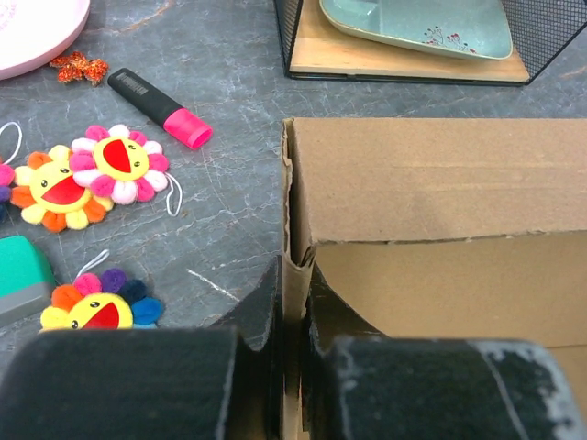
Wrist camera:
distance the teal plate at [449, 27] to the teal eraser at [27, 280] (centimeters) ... 47.0
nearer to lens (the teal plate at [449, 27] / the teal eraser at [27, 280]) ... teal eraser
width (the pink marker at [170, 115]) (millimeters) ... 25
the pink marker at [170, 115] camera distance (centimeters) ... 30.5
